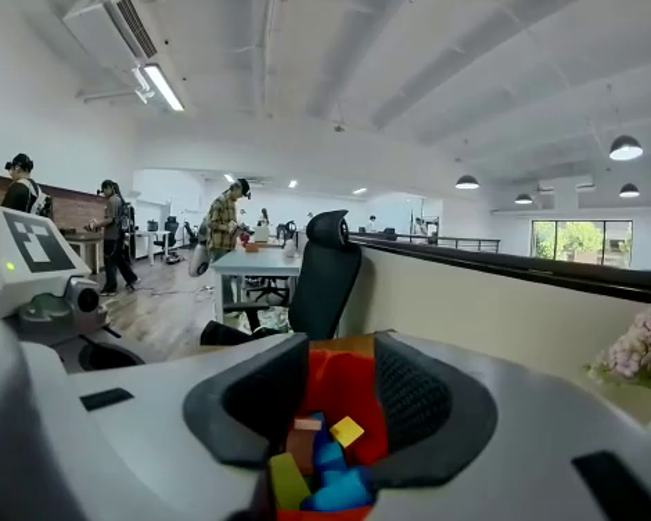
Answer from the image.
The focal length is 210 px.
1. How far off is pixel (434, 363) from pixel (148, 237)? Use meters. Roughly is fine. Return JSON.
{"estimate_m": 6.2}
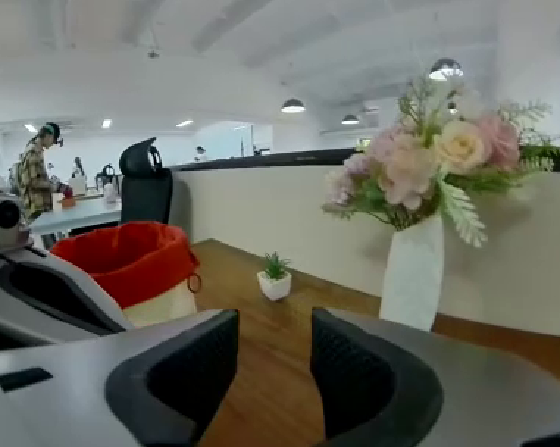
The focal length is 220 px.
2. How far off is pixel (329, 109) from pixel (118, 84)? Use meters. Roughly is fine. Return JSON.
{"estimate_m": 5.1}
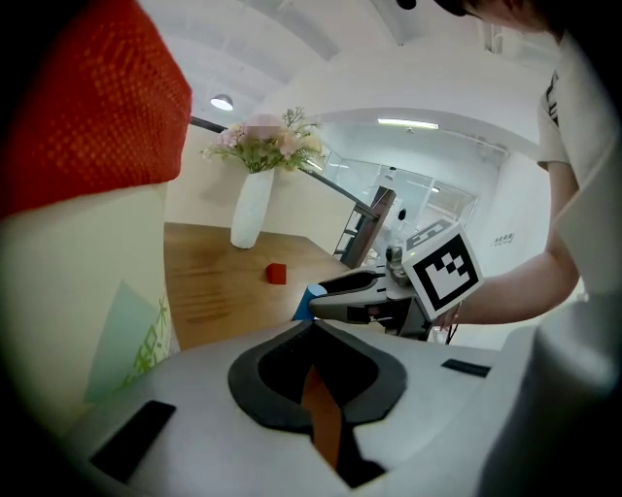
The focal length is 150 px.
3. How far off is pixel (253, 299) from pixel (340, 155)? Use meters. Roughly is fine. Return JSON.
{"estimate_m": 4.2}
